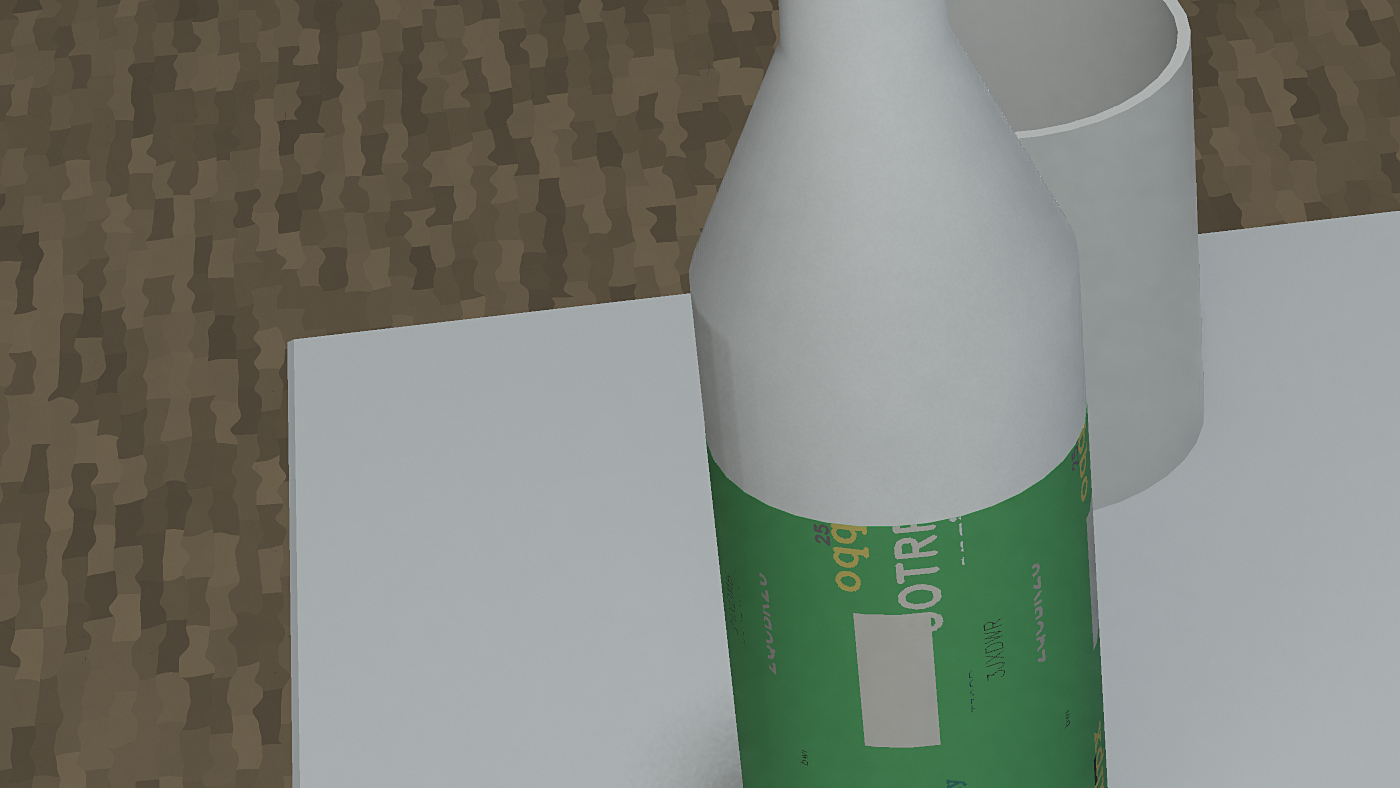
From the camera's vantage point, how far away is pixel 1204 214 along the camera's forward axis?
3.004m

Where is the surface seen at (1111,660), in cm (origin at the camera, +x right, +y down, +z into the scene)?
(9.6, 6.2, 114.7)

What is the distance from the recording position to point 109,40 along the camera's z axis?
330.1cm

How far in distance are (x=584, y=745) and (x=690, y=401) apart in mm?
140

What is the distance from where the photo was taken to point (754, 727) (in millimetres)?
997

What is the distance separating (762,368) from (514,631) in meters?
0.257

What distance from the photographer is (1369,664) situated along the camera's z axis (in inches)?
44.78

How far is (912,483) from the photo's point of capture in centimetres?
93.9

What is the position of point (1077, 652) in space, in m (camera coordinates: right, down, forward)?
(0.076, 0.052, 0.985)

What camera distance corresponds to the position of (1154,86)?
1.147 m

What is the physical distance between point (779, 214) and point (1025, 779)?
0.137 meters

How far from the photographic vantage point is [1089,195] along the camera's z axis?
1.146 meters

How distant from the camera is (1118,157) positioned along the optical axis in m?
1.145

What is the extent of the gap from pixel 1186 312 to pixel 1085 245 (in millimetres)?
49

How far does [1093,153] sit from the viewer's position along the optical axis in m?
1.141

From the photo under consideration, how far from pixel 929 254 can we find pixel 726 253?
42mm

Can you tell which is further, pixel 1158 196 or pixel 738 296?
pixel 1158 196

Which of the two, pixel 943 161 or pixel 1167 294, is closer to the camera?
pixel 943 161

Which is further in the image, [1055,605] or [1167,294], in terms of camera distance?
[1167,294]

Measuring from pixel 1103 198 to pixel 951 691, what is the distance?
0.214 metres

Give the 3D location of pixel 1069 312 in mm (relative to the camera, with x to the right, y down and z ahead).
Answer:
(71, -16, 944)
